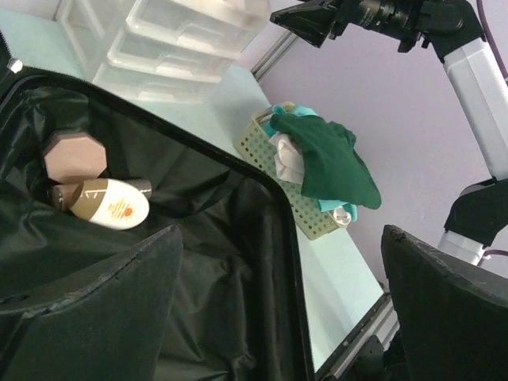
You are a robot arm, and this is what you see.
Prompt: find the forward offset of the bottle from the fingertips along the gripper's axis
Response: 163 millimetres

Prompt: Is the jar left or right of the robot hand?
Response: left

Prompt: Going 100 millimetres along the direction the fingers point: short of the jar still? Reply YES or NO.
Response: YES

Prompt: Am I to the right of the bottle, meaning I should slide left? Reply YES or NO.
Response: YES

